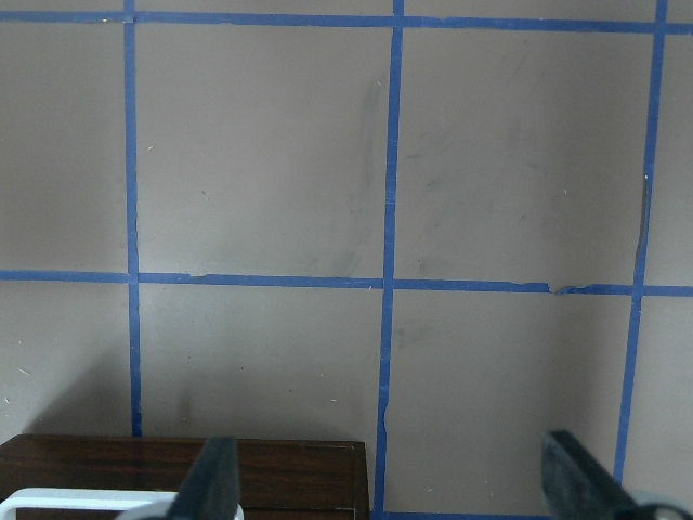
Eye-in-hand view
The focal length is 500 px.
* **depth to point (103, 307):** 48.7 cm
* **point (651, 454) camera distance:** 50.2 cm
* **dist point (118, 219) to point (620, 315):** 49.3 cm
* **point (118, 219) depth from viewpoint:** 47.8 cm
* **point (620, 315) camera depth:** 48.6 cm
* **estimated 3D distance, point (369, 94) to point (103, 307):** 32.7 cm
